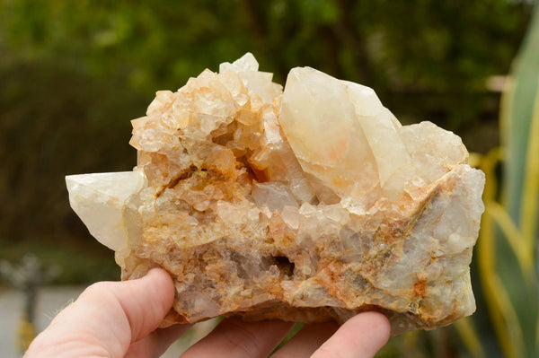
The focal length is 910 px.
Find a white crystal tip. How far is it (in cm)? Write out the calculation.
Location: (104, 203)
Endpoints: (100, 173), (111, 248)
Apparent span = sqrt((111 - 100)^2 + (248 - 173)^2) = 76 px
True span: about 2.6 cm
Distance = focal length * true span / apparent span = 910 * 2.6 / 76 = 31.1 cm
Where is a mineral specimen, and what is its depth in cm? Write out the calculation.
Location: (289, 201)
Endpoints: (70, 176), (476, 230)
Apparent span = sqrt((476 - 70)^2 + (230 - 176)^2) = 410 px
True span: about 13.7 cm
Distance = focal length * true span / apparent span = 910 * 13.7 / 410 = 30.4 cm
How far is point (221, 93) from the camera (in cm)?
30.2
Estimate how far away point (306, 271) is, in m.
0.302
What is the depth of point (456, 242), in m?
0.296
